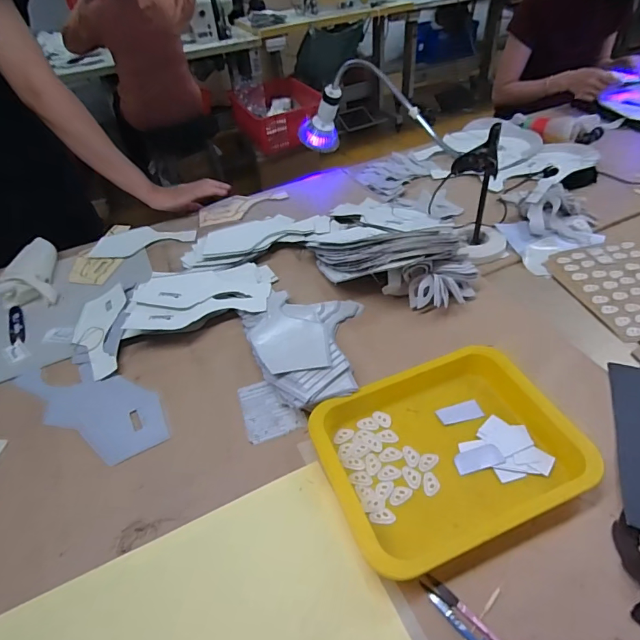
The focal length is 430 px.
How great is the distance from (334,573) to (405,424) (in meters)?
0.18

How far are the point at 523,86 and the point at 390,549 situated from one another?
1.34m

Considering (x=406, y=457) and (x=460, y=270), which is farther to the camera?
(x=460, y=270)

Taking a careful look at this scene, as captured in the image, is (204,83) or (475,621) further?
(204,83)

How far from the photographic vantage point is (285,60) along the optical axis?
2.32m

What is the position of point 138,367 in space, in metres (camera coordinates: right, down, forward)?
(-0.253, 0.067, 0.598)

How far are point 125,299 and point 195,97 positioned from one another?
62.37 inches

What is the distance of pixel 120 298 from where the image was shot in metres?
0.69

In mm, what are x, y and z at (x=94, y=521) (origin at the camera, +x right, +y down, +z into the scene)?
(-240, 214, 455)

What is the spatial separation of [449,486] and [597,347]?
0.32 meters

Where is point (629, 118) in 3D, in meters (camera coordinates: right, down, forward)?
(0.775, -0.505, 1.069)

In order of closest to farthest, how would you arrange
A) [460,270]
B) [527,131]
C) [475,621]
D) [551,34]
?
[475,621]
[460,270]
[527,131]
[551,34]

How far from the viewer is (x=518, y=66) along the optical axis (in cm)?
123.5

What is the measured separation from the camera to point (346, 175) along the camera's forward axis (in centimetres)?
97.9

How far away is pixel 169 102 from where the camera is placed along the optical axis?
6.061 feet

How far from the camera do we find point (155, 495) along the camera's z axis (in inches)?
18.35

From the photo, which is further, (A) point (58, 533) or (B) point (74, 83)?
(B) point (74, 83)

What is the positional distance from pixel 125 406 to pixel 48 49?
207.4 centimetres

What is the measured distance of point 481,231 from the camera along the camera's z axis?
2.573ft

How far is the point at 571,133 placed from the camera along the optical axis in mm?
1017

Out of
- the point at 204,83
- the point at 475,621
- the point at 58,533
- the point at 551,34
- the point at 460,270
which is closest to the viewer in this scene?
the point at 475,621

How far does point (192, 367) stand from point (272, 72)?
230.1 cm

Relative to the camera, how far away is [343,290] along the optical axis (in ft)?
2.25
